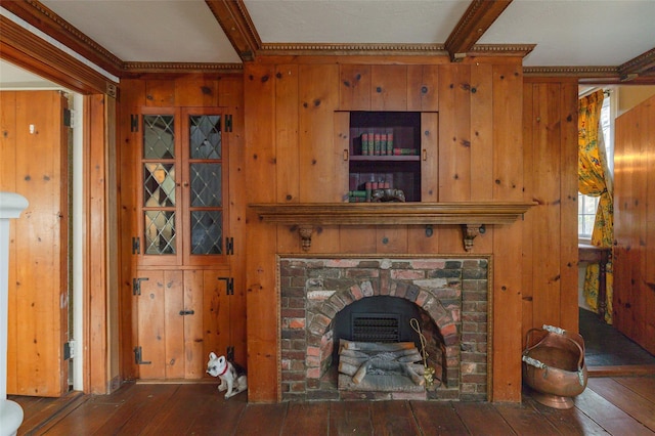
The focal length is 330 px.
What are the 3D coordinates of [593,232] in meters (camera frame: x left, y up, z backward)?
(-2.94, -0.16, -3.61)

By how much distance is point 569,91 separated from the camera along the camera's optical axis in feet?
7.96

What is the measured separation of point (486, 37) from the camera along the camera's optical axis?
198 centimetres

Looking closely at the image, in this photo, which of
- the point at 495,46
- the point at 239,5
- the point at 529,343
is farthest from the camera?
the point at 529,343

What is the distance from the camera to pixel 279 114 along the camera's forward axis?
83.5 inches

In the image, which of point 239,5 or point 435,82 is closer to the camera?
point 239,5

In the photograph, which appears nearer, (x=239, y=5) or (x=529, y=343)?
(x=239, y=5)

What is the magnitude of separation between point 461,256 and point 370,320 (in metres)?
0.83

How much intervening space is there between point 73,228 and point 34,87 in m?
1.01

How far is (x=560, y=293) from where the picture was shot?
2.44 metres

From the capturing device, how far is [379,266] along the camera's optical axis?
2.14 meters

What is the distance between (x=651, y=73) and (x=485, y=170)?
1559 mm

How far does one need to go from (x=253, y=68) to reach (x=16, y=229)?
1944mm

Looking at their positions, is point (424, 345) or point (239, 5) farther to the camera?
point (424, 345)

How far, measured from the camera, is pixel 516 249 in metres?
2.14

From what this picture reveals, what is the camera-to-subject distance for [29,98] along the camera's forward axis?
7.29 feet

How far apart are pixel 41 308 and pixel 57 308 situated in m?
0.11

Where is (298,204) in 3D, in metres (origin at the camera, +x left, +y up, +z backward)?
(0.18, 0.08, -1.99)

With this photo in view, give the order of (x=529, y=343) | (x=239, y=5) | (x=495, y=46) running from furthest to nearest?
(x=529, y=343)
(x=495, y=46)
(x=239, y=5)

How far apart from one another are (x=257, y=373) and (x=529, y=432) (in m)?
1.64

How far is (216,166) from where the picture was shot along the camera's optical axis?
2426 millimetres

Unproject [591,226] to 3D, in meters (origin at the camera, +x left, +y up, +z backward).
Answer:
(-3.22, -0.11, -3.99)

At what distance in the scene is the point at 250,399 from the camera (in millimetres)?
2141
